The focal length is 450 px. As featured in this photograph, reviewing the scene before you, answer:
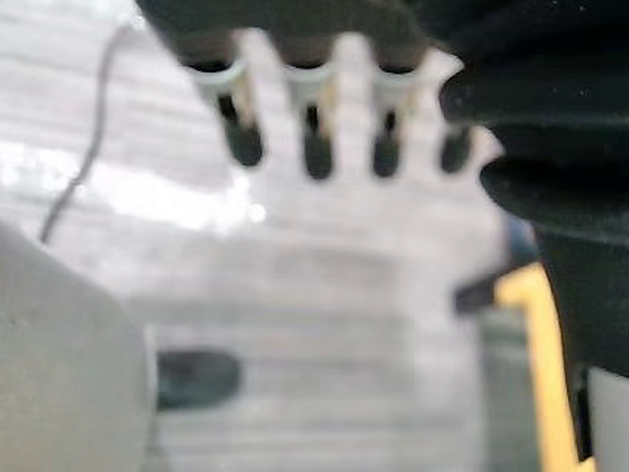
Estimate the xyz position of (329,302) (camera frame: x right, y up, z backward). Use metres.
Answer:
(0.019, -0.089, -0.578)

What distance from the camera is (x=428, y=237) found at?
66.1cm

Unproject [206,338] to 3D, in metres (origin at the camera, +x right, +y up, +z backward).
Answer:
(-0.127, -0.121, -0.518)

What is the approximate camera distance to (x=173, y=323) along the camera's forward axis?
513 millimetres

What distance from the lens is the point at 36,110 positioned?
550 mm

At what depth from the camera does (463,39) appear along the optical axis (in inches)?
3.18

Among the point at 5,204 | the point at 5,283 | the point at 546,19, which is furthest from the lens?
the point at 5,204

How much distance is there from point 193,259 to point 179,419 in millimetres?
183

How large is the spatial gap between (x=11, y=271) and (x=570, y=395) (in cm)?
17.9

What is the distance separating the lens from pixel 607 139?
65 millimetres

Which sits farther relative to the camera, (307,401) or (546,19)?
(307,401)

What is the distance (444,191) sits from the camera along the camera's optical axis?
699 millimetres

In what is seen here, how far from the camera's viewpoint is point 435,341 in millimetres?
607

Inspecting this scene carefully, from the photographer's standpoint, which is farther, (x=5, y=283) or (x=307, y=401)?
(x=307, y=401)

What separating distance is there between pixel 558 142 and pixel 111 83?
625 millimetres

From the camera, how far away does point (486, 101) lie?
7.9 centimetres

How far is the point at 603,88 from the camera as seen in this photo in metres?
0.058

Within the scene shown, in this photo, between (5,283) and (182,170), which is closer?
(5,283)

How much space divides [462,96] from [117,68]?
60.6cm

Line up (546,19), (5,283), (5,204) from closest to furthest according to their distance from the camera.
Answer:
1. (546,19)
2. (5,283)
3. (5,204)

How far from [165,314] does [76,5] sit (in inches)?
16.75

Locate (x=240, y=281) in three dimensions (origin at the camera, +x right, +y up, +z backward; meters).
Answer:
(-0.092, -0.058, -0.552)

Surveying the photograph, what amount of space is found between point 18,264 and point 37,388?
0.050m
